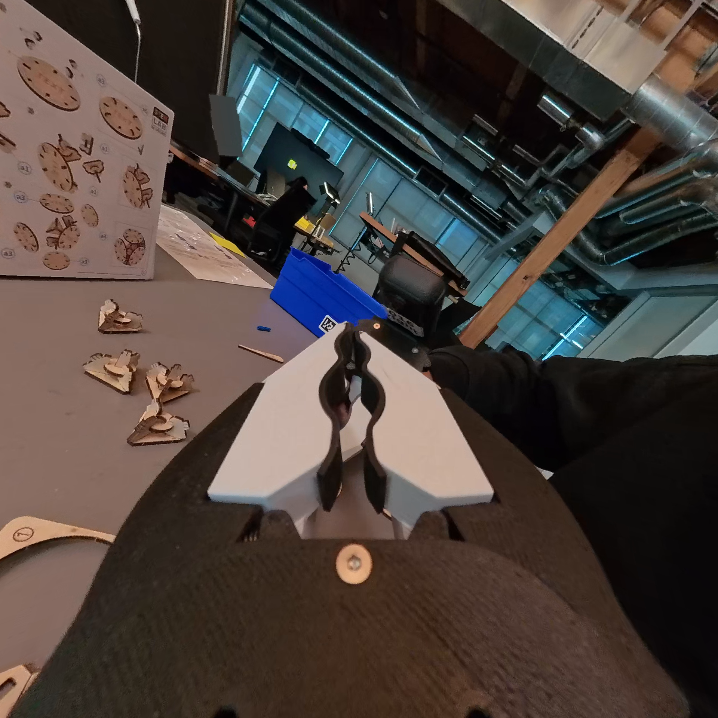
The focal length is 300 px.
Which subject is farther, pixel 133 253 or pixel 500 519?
pixel 133 253

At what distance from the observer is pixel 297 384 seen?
96 millimetres

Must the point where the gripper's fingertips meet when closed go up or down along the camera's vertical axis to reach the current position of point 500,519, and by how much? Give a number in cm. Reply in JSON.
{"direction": "down", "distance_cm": 4.7}

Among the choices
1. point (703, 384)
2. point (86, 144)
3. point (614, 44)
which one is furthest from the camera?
point (614, 44)

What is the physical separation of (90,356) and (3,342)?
4.0 cm

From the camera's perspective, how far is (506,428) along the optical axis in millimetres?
397

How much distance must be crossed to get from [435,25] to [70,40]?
4377mm

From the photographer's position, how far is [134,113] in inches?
10.41

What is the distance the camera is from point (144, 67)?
0.28m

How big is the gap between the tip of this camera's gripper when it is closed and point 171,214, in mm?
658

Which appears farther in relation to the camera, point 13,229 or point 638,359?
point 638,359

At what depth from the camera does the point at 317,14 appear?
12.478 feet

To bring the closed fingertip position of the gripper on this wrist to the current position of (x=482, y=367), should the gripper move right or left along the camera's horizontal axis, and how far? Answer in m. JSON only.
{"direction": "right", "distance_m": 0.160}

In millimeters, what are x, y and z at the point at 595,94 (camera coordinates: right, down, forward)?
(1588, -1778, 2022)

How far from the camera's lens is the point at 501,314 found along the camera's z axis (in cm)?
275.9

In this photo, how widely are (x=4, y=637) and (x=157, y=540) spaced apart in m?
0.11

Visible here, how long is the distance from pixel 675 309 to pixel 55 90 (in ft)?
13.50

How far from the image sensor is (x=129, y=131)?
0.867 ft

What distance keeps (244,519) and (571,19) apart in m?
3.11

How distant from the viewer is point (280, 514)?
2.39 inches

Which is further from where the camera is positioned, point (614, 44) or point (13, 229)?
point (614, 44)

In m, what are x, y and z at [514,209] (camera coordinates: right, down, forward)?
(2.372, -2.269, 4.587)

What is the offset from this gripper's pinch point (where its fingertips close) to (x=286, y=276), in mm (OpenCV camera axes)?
(-132, -135, 396)

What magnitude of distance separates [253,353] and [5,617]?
0.27 m

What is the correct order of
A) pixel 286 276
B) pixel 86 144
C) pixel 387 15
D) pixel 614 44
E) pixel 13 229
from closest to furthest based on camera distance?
pixel 13 229 → pixel 86 144 → pixel 286 276 → pixel 614 44 → pixel 387 15

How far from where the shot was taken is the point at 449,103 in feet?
12.73

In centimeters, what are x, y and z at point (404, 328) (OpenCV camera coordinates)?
(4.0, -2.7, 26.5)
